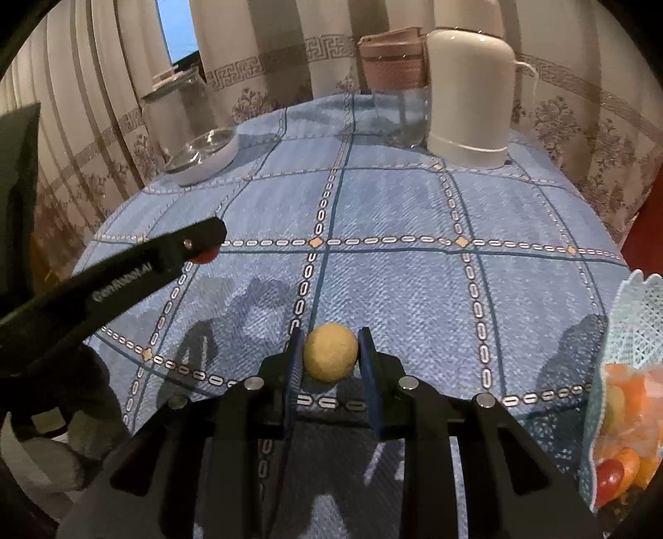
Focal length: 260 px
Q: In this image, is the tablecloth near [414, 290] over 32 centimetres away from the camera? Reply YES or NO.
A: NO
Q: Can you tell how far point [520, 125] is from the camera, in cm? A rough figure will do.
A: 37 centimetres
Q: Quick one: depth of point [201, 165], in cm? A rough figure will do.
A: 35 centimetres
Q: At what distance from the camera does point [438, 478] appear, in cm? A rough figure will do.
A: 4 centimetres
Q: Tell me how far into the scene point [460, 141] sits, measured from the camera. Answer in cm. A rough figure will do.
A: 26 centimetres
